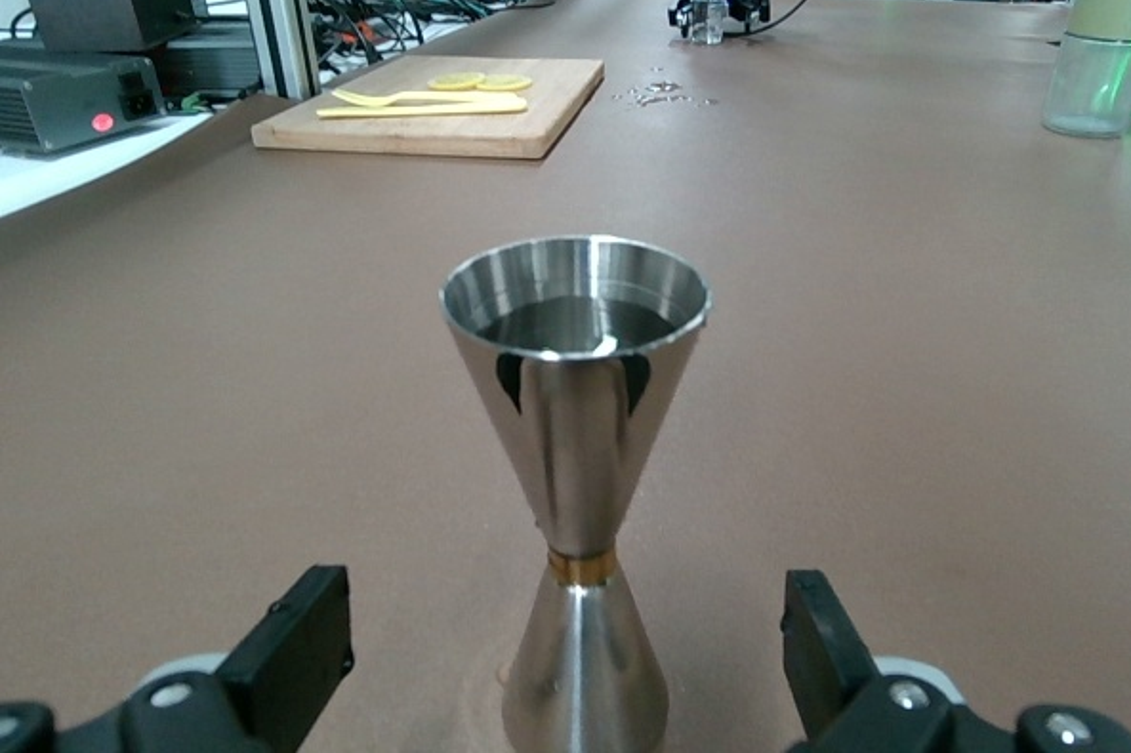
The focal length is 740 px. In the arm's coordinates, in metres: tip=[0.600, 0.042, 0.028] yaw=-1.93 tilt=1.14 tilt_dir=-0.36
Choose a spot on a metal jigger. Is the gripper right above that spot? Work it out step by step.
Metal jigger: at (575, 328)
Where the gripper would land: (570, 582)
Offset right in the image ≈ 0.003 m
Offset up in the image ≈ 0.015 m
Image right, in the arm's axes = (cos(yaw), sin(yaw)) = (cos(-1.93), sin(-1.93)) = (-0.352, -0.936)
Image up, in the arm's axes = (-sin(yaw), cos(yaw)) = (0.936, -0.352)
Move = offset right · image right + offset up · image up = 0.003 · (-0.352, -0.936) + 0.015 · (0.936, -0.352) = (0.013, -0.008) m
New position = tip + move = (0.600, 0.042) + (0.013, -0.008) = (0.613, 0.034) m
Distance to move = √(0.013² + (-0.008)²) = 0.015 m
Lined up (within 0.02 m)? 0.015 < 0.02, so yes
